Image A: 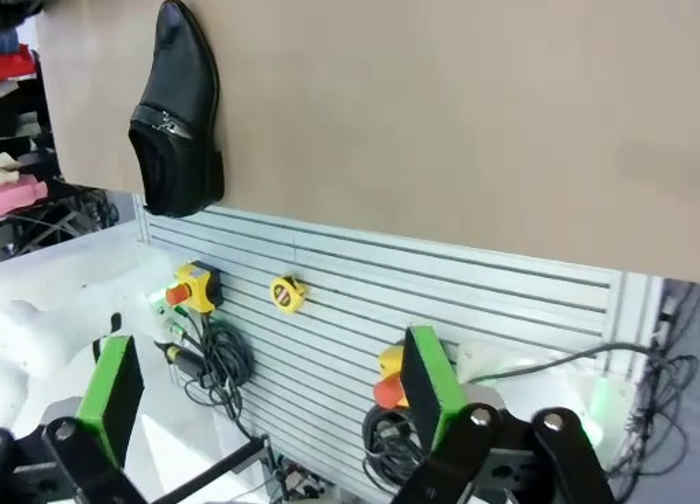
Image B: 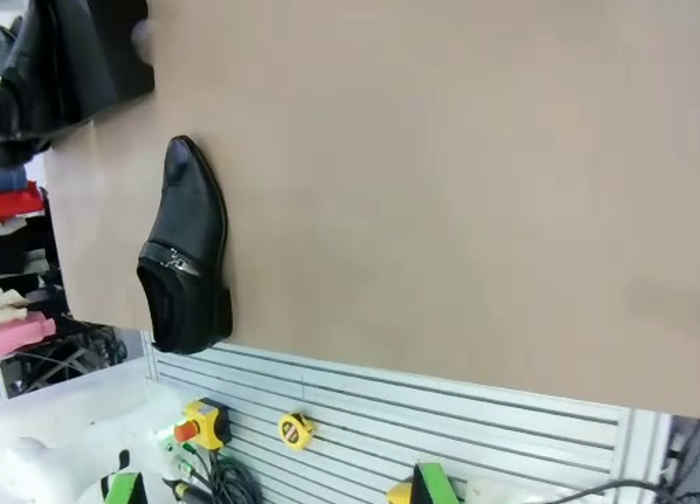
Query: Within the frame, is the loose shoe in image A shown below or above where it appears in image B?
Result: Above
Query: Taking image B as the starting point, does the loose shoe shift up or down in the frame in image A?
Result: Up
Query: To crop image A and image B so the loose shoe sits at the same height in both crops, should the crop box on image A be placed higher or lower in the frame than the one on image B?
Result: Higher
